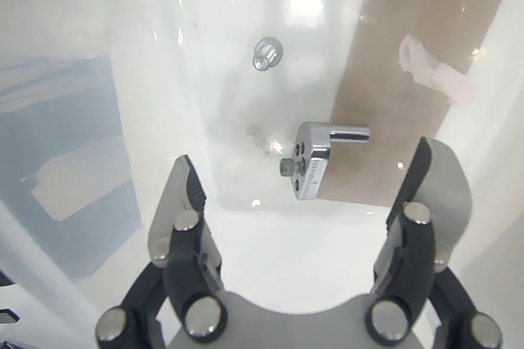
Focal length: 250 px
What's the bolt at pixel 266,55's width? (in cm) 1.3 centimeters
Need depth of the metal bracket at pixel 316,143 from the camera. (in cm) 12.6 centimeters
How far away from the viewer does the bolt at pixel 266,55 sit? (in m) 0.117 meters
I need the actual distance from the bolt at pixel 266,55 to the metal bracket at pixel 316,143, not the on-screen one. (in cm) 4.8 centimeters
